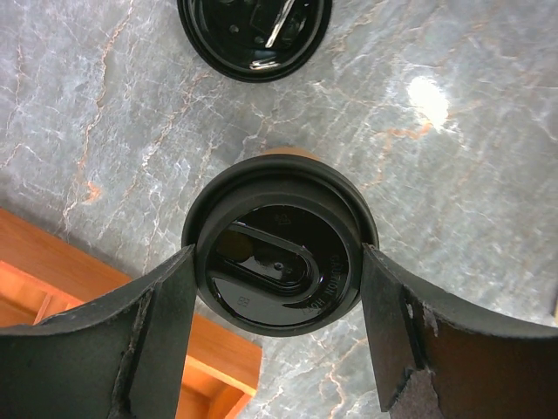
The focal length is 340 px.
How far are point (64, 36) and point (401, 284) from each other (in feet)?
0.882

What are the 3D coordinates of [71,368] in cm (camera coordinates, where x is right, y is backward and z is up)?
(-3.7, -5.9, -2.7)

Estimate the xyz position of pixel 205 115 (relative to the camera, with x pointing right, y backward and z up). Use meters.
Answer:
(-0.057, -0.248, 0.069)

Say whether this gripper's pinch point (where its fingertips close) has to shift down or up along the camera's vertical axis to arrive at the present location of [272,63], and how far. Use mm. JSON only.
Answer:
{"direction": "up", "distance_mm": 111}

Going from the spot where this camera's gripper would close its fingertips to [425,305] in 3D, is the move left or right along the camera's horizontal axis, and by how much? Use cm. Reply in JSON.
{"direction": "right", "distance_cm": 3.6}

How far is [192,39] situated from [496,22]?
19.6 cm

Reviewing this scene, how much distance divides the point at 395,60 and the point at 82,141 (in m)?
0.236

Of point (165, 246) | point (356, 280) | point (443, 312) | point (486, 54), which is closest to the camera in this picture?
point (443, 312)

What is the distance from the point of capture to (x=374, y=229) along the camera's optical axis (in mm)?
148

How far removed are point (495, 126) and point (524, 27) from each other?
6.3cm

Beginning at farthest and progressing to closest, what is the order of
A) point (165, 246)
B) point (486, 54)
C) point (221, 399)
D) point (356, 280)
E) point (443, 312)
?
1. point (221, 399)
2. point (165, 246)
3. point (486, 54)
4. point (356, 280)
5. point (443, 312)

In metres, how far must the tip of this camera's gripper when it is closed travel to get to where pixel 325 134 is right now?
0.129

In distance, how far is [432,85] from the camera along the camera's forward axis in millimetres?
236

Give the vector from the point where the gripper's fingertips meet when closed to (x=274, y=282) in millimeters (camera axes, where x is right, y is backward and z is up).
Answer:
(-3, 0, -13)

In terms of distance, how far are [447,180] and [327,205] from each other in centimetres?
16.7

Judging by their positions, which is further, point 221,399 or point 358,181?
point 221,399

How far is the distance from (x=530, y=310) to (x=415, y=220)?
0.453ft

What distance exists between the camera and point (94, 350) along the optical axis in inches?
2.59

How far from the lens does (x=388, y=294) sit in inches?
4.30

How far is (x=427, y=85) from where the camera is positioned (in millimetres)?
236

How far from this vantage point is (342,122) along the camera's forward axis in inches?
9.70

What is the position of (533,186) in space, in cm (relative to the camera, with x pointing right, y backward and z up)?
(18.9, -25.7, 1.8)

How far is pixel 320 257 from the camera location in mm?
142

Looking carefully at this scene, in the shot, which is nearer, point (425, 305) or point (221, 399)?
point (425, 305)

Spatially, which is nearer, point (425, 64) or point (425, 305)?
point (425, 305)

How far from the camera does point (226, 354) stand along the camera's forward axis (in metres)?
0.285

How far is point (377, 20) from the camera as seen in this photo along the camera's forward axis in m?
0.223
